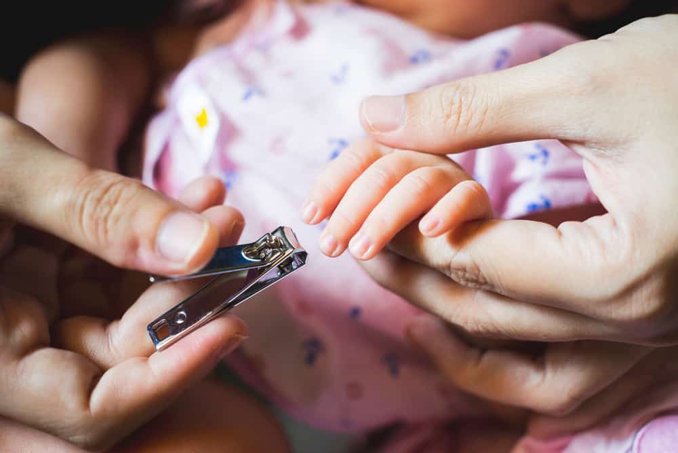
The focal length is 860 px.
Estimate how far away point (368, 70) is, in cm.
35.2
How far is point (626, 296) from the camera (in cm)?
23.9
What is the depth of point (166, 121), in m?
0.365
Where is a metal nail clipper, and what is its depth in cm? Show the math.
Location: (228, 282)
Endpoints: (150, 334), (296, 239)
Apparent span = √((296 - 150)² + (334 - 239)²) = 174 px
Actual span ≈ 5.2 cm
Distance from the camera = focal length · actual span / apparent span = 860 · 5.2 / 174 = 25.7 cm
